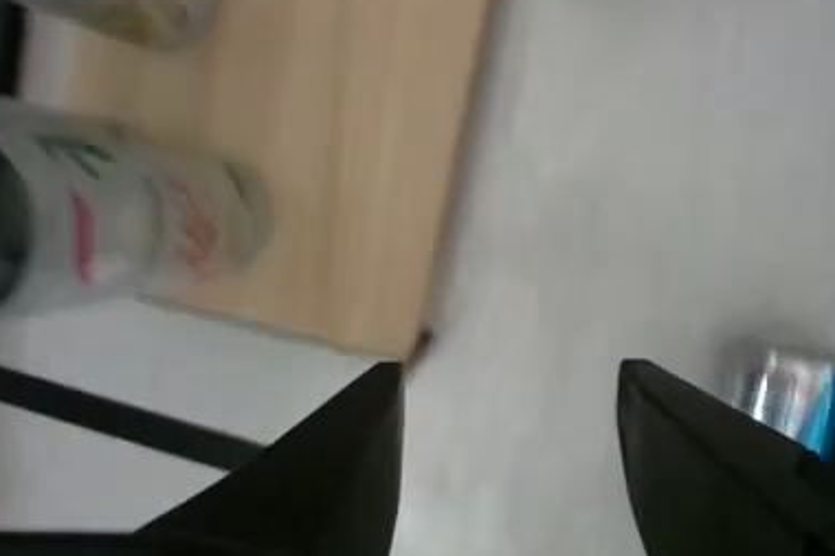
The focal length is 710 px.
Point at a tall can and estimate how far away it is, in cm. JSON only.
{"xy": [20, 223], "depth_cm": 17.8}
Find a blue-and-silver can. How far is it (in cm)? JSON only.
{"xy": [792, 383], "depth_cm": 30.9}
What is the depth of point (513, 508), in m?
0.371
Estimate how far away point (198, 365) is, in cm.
39.3
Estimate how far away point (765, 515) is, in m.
0.065
